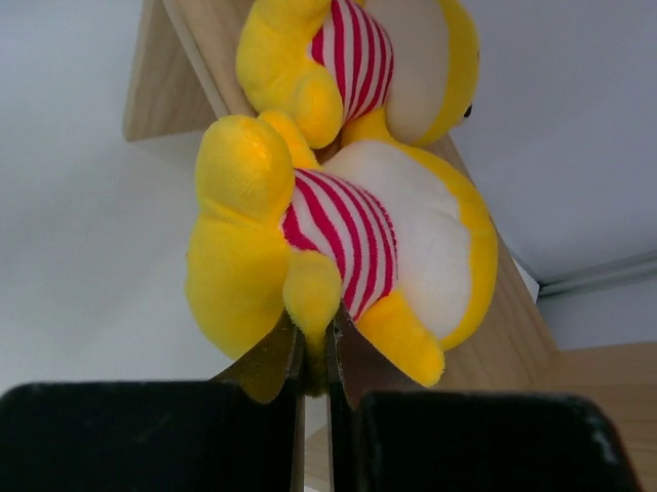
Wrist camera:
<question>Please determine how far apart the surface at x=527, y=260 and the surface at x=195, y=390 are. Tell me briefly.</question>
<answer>roughly 82.4 cm</answer>
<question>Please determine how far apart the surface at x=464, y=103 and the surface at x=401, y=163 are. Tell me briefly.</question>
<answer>10.0 cm</answer>
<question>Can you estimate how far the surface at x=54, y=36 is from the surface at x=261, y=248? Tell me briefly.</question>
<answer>44.7 cm or so.</answer>
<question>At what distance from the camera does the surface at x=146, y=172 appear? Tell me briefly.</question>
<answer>The depth is 42.7 cm.</answer>
